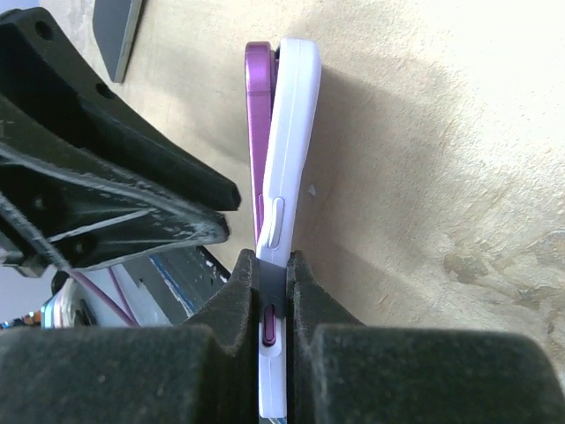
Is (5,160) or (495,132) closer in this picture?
(495,132)

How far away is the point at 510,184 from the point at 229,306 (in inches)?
3.78

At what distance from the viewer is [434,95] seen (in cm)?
13.5

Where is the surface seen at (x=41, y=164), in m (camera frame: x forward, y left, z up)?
(0.139, 0.089, 0.017)

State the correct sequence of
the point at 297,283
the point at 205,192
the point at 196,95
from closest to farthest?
the point at 297,283 → the point at 205,192 → the point at 196,95

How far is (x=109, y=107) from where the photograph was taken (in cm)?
17.4

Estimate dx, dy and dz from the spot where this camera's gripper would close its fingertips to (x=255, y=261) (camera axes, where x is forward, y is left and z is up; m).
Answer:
(-0.022, 0.006, 0.001)

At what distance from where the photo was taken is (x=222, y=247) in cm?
27.7

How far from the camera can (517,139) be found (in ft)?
0.39

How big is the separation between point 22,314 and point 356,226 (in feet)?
3.49

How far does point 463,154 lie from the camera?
13.1 cm

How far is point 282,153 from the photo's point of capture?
117 millimetres

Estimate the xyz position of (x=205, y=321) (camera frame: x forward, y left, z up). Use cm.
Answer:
(8.0, 1.6, -2.3)

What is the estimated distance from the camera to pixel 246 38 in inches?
8.12

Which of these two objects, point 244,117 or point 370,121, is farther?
point 244,117

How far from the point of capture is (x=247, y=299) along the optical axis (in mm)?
93

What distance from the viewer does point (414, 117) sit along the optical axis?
5.60 inches

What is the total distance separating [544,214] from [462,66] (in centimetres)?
5.3

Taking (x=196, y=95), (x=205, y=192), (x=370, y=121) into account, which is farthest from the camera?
(x=196, y=95)

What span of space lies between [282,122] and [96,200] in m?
0.10

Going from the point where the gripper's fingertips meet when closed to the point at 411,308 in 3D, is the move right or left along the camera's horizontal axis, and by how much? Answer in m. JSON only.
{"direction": "right", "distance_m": 0.058}

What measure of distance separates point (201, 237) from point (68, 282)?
671mm

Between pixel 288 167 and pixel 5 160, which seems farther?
pixel 5 160

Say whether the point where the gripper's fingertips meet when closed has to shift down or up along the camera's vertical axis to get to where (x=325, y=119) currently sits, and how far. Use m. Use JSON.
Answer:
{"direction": "up", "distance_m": 0.060}

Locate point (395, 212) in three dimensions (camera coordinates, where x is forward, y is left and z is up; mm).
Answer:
(157, -46, 0)

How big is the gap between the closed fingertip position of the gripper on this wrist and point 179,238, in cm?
5.0

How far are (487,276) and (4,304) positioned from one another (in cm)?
104.8
